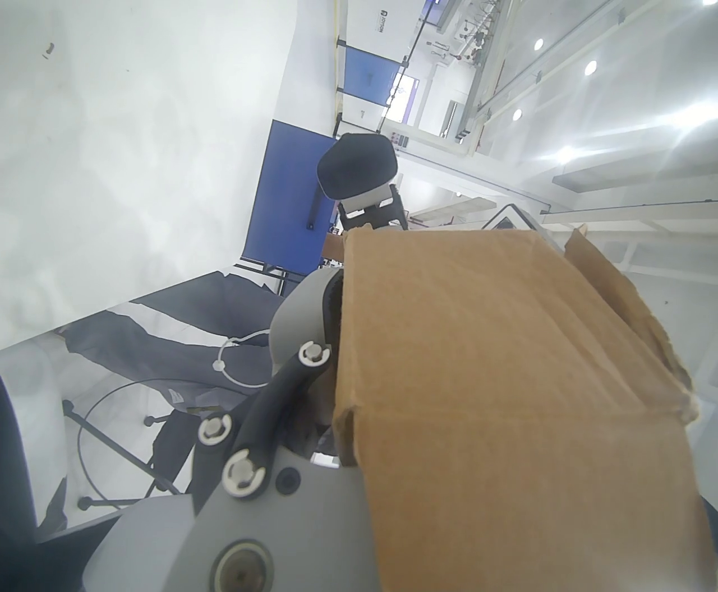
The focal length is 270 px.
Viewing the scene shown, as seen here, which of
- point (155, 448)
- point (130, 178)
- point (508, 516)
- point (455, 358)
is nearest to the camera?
point (508, 516)

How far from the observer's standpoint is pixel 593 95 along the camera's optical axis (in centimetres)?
374.2

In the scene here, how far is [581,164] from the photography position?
414.5 centimetres

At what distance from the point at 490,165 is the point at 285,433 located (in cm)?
660.9

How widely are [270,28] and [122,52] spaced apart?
1.253ft

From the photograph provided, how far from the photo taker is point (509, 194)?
5.376 meters

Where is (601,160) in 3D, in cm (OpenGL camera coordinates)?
(390.5, 209.5, -385.2)

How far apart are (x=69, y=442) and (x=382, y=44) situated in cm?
502.2

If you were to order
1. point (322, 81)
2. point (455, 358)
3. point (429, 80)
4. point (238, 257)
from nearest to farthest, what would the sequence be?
point (455, 358)
point (238, 257)
point (322, 81)
point (429, 80)

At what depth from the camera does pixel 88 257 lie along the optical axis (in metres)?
0.236

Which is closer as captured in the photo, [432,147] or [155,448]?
[155,448]

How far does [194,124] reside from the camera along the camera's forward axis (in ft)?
1.109

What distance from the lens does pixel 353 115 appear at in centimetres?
539.1

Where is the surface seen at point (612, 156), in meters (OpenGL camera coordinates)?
(3.956, 2.096, -3.708)

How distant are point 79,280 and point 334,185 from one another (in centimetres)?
24.8

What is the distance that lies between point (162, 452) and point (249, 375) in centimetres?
77.8

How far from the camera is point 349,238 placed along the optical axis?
10.8cm

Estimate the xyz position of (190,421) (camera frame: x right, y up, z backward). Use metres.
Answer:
(-0.746, -0.592, -1.236)

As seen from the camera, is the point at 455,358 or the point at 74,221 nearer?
the point at 455,358

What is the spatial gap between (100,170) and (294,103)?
11.313 feet

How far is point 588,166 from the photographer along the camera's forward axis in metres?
4.058

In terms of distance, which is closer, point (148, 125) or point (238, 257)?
point (148, 125)

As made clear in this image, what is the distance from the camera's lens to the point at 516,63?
4779 mm
